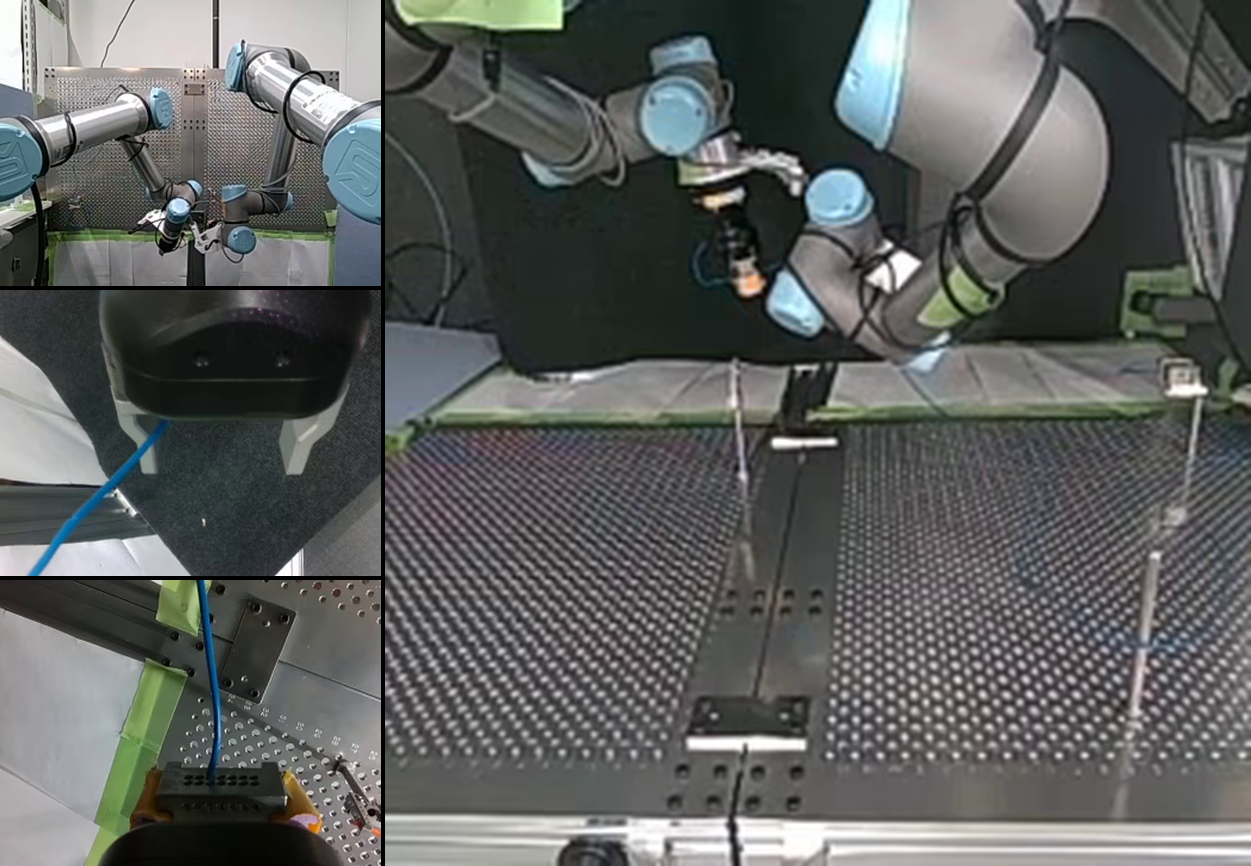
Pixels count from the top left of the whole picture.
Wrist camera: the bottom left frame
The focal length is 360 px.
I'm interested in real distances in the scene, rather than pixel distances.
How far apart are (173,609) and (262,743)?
175mm

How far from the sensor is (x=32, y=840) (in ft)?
1.599

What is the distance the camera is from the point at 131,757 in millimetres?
431

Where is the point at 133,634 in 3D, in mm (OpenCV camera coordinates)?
(-64, -100, 415)

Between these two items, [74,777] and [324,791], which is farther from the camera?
[74,777]

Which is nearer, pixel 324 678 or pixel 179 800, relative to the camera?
pixel 179 800

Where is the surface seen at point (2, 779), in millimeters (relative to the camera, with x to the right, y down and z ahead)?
(-243, 74, 484)

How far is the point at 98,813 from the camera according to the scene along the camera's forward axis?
453 mm

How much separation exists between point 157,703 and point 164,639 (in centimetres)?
7.2

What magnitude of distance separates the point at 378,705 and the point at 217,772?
295mm

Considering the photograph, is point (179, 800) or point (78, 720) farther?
point (78, 720)

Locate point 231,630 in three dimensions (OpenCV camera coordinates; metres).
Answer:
(0.044, -0.098, 0.381)

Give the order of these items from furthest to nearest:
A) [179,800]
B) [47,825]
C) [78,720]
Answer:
1. [47,825]
2. [78,720]
3. [179,800]

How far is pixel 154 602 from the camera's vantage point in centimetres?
40.3

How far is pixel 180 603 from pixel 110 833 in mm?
286

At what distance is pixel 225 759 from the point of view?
40.3 cm

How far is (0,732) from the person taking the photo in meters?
0.476

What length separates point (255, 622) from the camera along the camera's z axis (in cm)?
37.1

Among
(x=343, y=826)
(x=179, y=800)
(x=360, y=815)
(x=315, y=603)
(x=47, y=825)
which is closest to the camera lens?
(x=179, y=800)

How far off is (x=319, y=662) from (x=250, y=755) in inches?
4.83

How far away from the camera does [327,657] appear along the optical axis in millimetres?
362

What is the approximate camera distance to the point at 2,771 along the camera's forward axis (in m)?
0.482

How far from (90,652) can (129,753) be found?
0.412 ft
